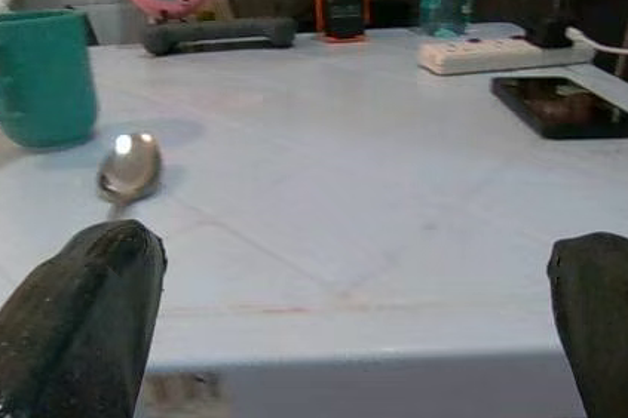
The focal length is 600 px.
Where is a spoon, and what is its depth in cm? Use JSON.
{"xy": [126, 178], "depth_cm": 37.1}
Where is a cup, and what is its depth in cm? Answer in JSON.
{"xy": [24, 76], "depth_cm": 42.2}
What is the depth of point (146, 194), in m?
0.375
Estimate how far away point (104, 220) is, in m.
0.348
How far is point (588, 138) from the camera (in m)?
0.443
